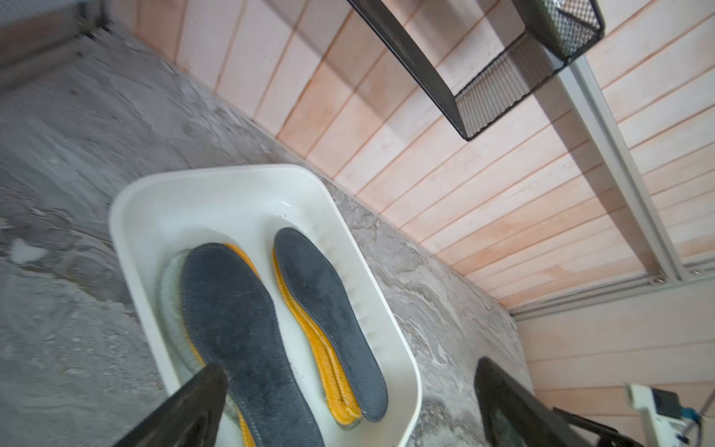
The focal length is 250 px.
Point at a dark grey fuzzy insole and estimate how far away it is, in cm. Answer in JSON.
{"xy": [314, 283], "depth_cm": 32.4}
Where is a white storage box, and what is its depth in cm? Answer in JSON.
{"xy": [175, 211], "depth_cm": 26.7}
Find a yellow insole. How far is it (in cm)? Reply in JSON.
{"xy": [343, 407], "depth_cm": 30.2}
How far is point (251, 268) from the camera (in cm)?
28.9
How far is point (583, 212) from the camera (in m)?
0.538
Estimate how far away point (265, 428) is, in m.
0.221
